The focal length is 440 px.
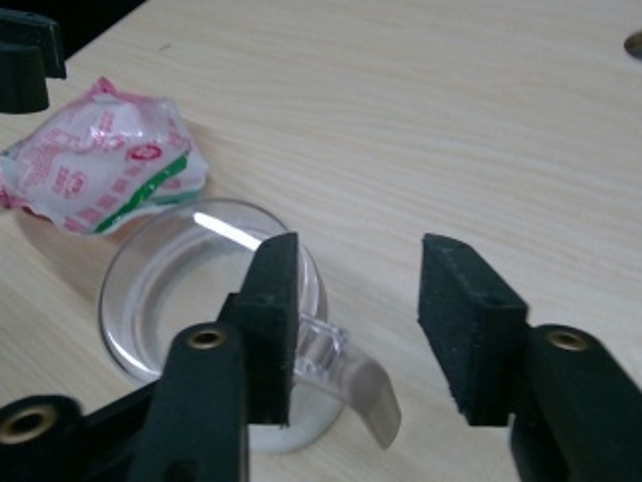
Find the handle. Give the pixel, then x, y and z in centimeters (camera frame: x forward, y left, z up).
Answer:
(350, 374), at (14.3, -1.0, -4.4)

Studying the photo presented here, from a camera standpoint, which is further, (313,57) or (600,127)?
(313,57)

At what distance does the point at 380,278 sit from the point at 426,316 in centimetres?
16.4

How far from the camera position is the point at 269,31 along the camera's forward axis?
0.452m

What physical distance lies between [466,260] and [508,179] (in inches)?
8.78

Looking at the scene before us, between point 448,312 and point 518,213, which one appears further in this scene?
point 518,213

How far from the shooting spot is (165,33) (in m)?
0.493

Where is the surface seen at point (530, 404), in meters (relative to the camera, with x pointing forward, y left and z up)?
(0.069, -0.034, -0.026)

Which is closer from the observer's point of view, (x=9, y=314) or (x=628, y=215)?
(x=628, y=215)

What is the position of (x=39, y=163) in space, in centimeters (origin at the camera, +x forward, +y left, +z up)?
(31.7, 20.6, 5.6)

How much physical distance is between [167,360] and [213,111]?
1.184 feet

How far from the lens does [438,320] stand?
9.2 cm

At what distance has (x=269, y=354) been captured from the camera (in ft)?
0.238

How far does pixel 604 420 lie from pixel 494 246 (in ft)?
0.728

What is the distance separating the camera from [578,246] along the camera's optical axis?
252mm

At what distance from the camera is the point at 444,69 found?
14.36 inches

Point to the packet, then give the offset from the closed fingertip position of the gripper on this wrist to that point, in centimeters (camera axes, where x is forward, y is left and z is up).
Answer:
(91,153), offset (19.7, 17.3, 6.9)

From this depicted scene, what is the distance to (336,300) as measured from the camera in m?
0.261

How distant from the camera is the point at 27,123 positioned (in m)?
0.441
